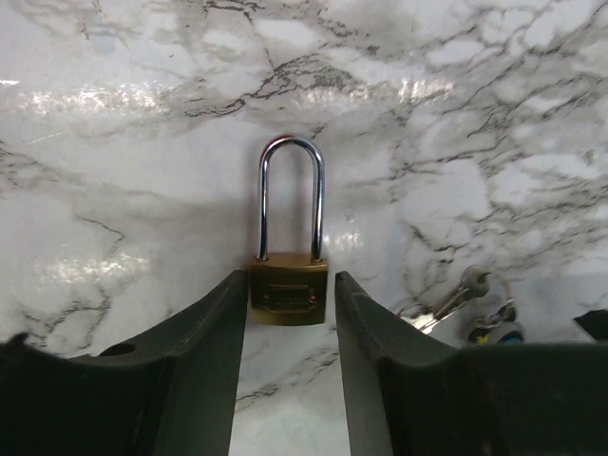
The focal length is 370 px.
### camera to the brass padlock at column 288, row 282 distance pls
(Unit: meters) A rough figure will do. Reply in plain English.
The brass padlock at column 288, row 282 sits 0.15m from the camera.

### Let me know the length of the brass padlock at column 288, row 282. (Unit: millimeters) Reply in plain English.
The longest measurement of the brass padlock at column 288, row 282 is around 75mm.

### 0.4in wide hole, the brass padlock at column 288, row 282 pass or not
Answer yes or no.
no

